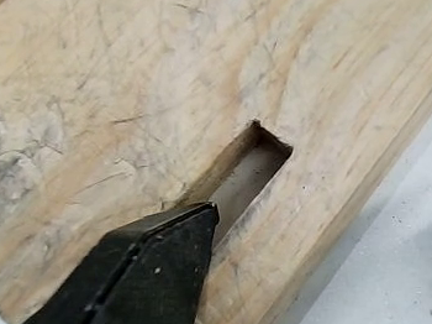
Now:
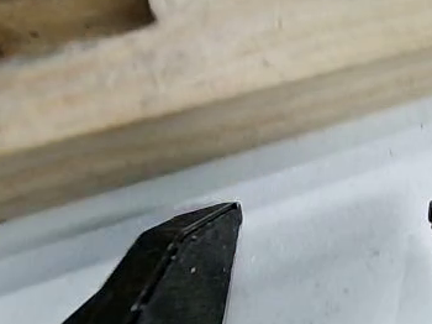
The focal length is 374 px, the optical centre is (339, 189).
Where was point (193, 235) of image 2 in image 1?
on the gripper
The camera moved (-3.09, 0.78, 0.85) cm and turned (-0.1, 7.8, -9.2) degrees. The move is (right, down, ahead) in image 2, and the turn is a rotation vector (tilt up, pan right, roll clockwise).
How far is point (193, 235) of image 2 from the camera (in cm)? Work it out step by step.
Match in image 1: it moves with the camera, so can't triangulate
Depth by eye ~ 7.3 cm
